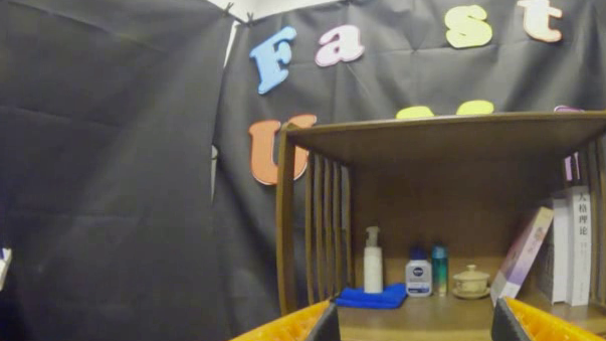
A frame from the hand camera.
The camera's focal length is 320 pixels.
How much more remote from the camera is the spot at pixel 416,298 than the spot at pixel 494,124?
1. 24 centimeters
2. 113 centimeters
3. 52 centimeters
1.
From where this photo was taken, how far away is the spot at pixel 247,205?
1. 126 centimeters
2. 190 centimeters
1.
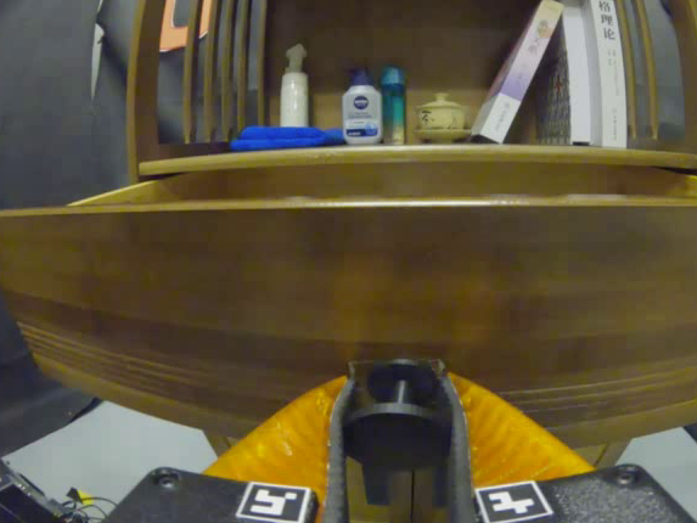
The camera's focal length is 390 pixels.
How much more remote from the camera is the spot at pixel 79,158 than the spot at pixel 696,284?
1. 77 centimeters
2. 142 centimeters
1.
From where this photo was taken, how far away is the spot at pixel 592,389?
1. 65 centimeters
2. 23 centimeters
3. 38 centimeters
4. 13 centimeters
4.
